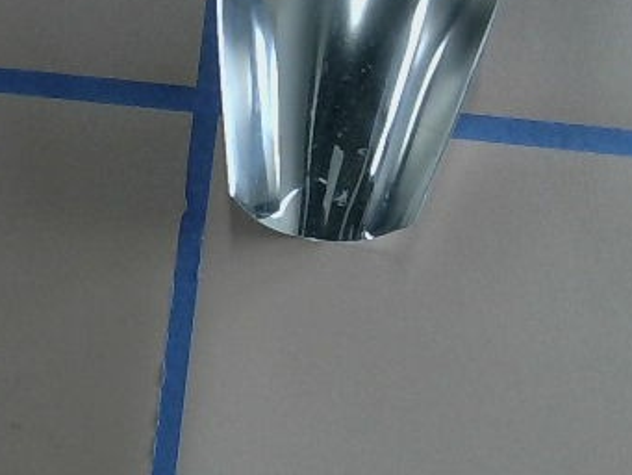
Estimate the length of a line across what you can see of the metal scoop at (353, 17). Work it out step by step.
Real span: about 9.5 cm
Endpoints: (215, 17), (492, 17)
Span in the image = 492 - 215 = 277 px
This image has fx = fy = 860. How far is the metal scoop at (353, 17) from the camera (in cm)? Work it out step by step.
Depth = focal length * real span / span in the image = 860 * 9.5 / 277 = 29.5 cm
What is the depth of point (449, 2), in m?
0.293
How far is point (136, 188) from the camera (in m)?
0.344
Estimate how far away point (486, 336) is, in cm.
33.2
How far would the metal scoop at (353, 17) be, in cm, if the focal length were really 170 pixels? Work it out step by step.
Depth = focal length * real span / span in the image = 170 * 9.5 / 277 = 5.8 cm
